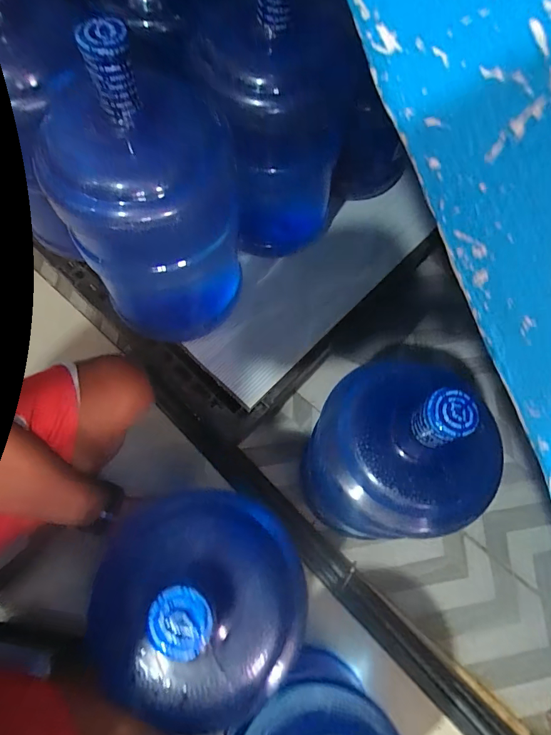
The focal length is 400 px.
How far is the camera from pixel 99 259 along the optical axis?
22.55 inches

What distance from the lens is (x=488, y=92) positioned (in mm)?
75

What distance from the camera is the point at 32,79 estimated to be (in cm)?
55.1

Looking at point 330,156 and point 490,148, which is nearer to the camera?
point 490,148

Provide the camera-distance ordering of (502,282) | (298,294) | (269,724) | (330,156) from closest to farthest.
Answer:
(502,282) < (269,724) < (330,156) < (298,294)

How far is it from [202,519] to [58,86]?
1.907 feet

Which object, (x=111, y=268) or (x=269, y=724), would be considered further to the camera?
(x=111, y=268)

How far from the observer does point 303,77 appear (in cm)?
60.4

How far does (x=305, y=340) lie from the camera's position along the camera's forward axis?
2.623 ft

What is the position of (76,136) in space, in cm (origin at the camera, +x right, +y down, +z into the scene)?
(-24.3, -28.1, 49.3)

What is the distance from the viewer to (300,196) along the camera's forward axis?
75.1cm

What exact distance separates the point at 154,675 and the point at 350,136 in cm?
90.3

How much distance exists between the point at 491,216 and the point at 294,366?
2.270ft

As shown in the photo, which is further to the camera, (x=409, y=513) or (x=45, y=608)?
(x=45, y=608)

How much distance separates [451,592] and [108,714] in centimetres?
64.4

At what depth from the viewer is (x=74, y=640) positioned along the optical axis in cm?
74.6

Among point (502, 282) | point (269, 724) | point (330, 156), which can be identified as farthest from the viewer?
point (330, 156)

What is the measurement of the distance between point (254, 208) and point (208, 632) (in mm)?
655

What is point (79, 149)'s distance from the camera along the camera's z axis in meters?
0.49

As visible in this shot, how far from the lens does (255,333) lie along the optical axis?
810mm

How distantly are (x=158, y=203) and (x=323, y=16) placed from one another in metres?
0.31

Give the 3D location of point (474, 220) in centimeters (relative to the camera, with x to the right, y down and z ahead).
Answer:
(4.5, -3.3, 9.2)

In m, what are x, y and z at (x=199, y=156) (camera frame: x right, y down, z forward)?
(-0.120, -0.334, 0.639)
